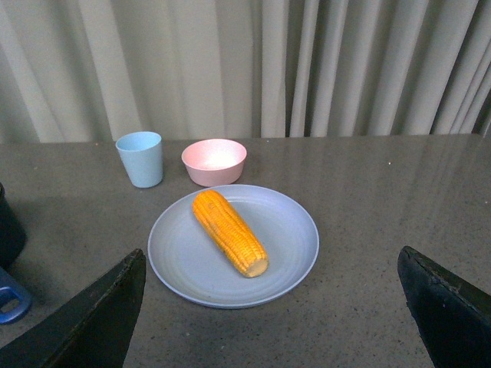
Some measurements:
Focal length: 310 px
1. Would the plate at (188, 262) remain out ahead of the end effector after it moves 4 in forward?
yes
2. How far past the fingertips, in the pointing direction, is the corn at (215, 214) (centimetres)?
26.1 cm
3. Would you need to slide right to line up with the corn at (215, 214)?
no
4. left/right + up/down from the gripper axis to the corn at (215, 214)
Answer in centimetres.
left: 4.9 cm, down: 16.7 cm
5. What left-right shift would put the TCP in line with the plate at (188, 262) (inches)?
left: 3.3 in
